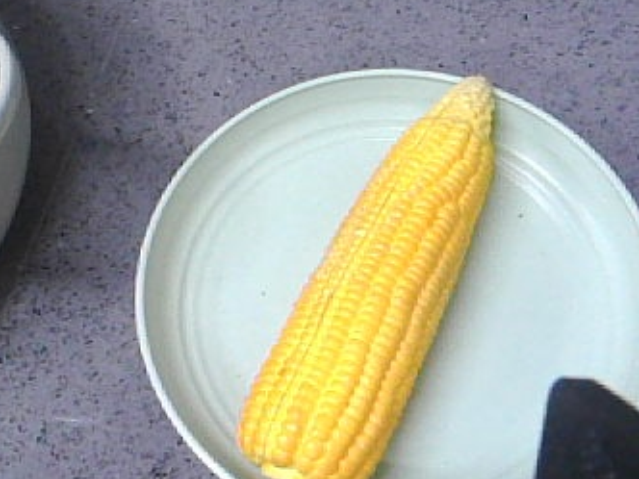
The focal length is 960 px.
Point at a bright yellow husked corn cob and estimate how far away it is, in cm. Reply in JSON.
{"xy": [339, 372], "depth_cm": 32.6}
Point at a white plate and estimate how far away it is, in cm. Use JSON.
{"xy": [561, 295], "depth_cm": 37.2}
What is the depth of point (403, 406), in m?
0.34
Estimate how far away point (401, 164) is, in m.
0.37
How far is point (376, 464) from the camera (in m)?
0.34
